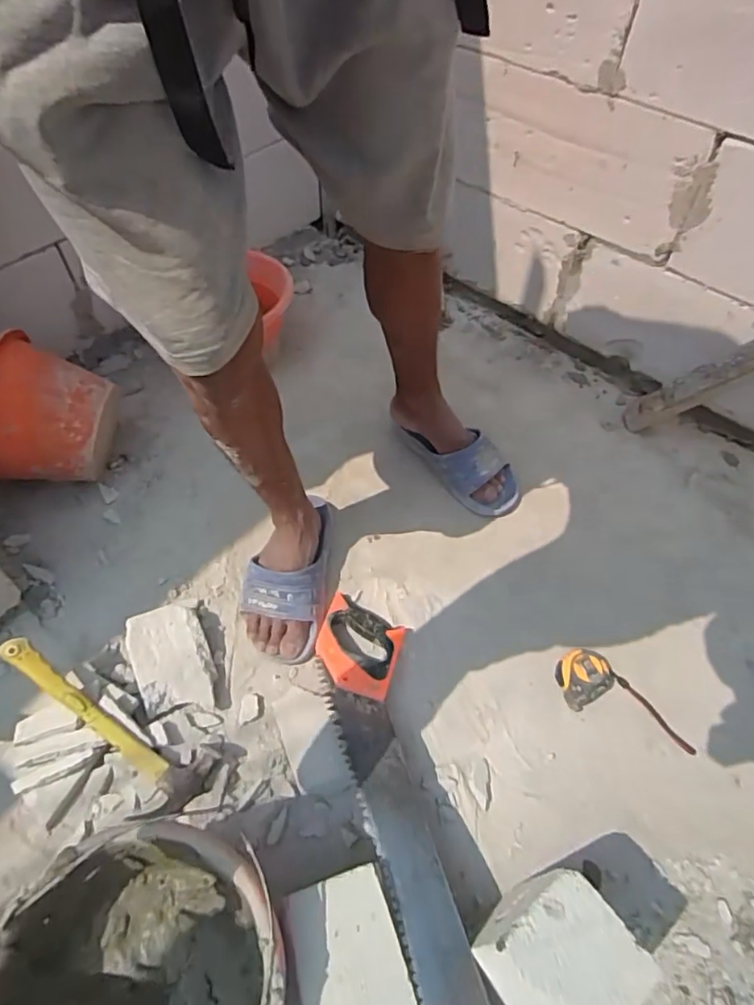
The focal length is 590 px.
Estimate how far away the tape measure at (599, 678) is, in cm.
78.2
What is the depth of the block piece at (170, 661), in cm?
78.6
